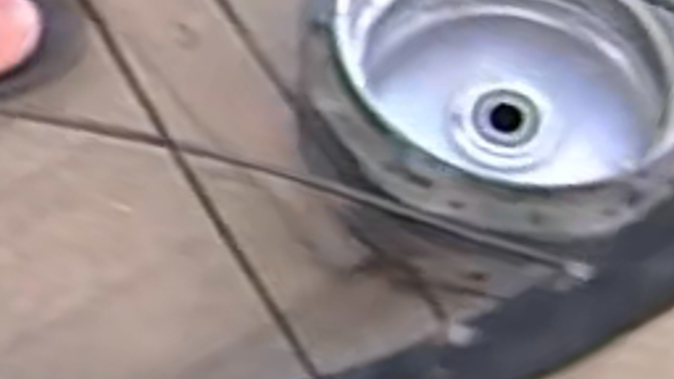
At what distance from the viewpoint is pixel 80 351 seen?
0.567 meters

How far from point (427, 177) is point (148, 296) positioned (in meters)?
0.114

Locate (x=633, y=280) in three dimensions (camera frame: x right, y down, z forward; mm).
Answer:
(80, 25, 441)

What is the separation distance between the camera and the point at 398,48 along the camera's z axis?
0.621 m

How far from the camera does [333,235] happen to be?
58.9 cm

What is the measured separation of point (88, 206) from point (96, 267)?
2.8 cm

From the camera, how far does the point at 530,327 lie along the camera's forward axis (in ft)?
1.513

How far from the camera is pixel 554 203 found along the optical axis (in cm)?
52.6

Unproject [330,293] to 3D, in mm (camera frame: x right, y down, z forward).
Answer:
(-2, 37, 588)

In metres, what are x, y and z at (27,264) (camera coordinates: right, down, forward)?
(-0.112, 0.027, 0.593)

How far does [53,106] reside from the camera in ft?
2.079

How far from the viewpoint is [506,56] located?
0.628m

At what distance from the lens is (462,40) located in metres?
0.630

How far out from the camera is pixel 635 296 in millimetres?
442
